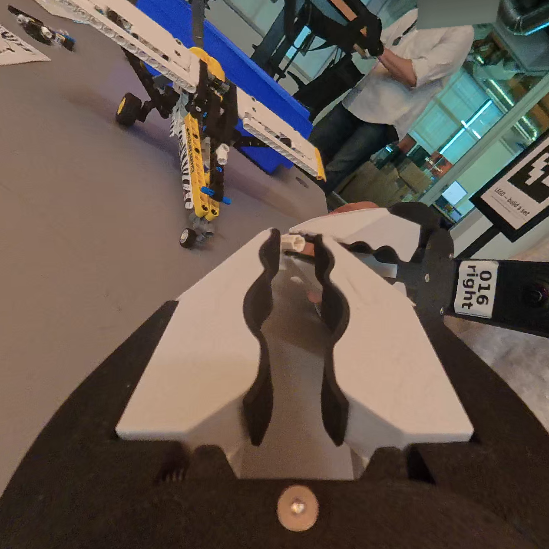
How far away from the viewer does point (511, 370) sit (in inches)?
10.09

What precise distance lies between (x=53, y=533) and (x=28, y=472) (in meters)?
0.013

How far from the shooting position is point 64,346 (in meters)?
0.167

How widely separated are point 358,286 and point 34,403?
132 millimetres

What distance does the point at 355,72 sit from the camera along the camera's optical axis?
1.947 metres

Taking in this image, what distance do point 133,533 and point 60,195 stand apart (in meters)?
0.233

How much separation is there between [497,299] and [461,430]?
19.3cm

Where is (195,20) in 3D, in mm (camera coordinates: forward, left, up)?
(339, 72, 243)

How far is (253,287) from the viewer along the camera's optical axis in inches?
4.00

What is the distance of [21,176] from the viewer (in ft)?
0.738

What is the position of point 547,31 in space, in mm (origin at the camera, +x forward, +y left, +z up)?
(3364, -2881, 2549)

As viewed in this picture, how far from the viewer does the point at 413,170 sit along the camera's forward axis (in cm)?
479.6

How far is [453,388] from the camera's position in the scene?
6.9 cm

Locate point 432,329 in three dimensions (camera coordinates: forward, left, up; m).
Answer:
(0.085, -0.041, -0.014)

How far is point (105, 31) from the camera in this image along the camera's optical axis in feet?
0.840

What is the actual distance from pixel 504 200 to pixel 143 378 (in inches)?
36.91

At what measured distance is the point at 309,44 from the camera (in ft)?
8.934

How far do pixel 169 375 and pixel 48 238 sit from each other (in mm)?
167
